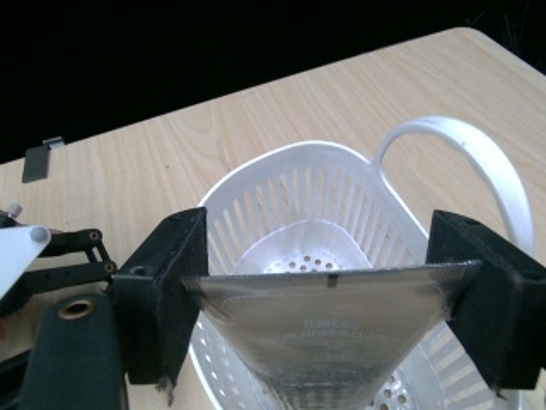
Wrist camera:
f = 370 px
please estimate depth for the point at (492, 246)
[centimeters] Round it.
approximately 8cm
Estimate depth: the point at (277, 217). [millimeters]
approximately 248mm
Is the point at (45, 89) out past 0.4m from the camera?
yes
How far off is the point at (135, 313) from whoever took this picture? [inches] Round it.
approximately 3in
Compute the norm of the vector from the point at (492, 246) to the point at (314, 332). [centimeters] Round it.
approximately 4cm
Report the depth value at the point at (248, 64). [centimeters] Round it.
approximately 96cm
